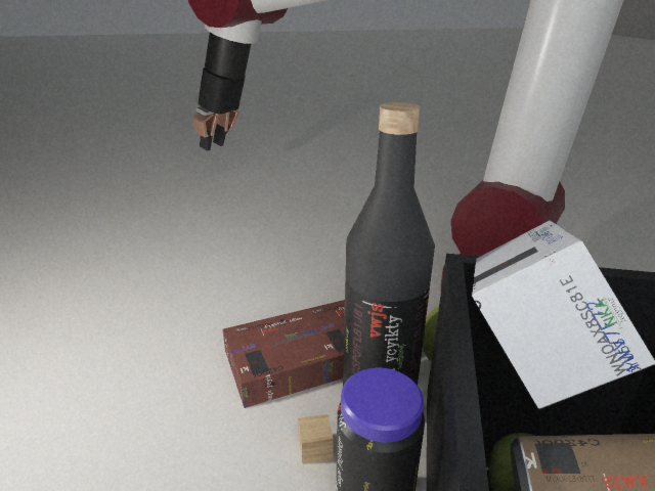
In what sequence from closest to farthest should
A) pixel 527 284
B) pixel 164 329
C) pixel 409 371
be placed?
pixel 527 284 → pixel 409 371 → pixel 164 329

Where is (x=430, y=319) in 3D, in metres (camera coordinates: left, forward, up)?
(-0.112, 0.521, -0.081)

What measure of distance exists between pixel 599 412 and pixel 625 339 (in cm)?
24.6

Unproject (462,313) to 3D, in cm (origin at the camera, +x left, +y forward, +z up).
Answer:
(-9.8, 34.9, -5.0)

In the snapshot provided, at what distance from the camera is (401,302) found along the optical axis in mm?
397

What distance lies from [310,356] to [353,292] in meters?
0.128

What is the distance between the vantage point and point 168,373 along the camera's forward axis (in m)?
0.532

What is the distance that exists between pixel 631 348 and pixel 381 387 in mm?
155

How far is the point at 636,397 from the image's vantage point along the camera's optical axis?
442mm

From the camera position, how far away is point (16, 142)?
131.0 centimetres

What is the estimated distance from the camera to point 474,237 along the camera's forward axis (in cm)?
58.1

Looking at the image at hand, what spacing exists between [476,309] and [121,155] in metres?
1.057

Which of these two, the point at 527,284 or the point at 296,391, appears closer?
the point at 527,284

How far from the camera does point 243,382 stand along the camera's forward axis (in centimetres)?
47.2

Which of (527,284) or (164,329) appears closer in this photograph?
(527,284)

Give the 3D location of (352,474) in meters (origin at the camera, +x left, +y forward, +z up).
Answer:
(-0.018, 0.334, -0.160)

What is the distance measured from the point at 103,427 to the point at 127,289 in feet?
0.814

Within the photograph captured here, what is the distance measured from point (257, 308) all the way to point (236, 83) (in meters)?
0.390

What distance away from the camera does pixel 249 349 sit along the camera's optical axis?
515mm

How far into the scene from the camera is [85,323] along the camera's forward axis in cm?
61.0

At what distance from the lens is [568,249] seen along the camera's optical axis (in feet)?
0.880

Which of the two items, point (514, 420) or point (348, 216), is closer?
point (514, 420)

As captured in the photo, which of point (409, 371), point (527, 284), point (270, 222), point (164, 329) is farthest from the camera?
point (270, 222)
